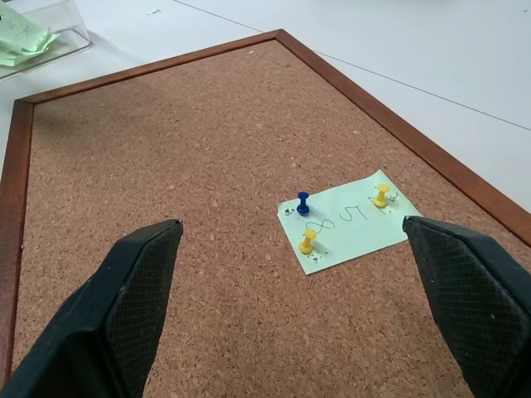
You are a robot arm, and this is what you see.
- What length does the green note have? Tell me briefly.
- Along its longest axis, the green note measures 7.8 cm.
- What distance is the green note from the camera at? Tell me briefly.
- In this image, the depth of the green note is roughly 19.2 cm.
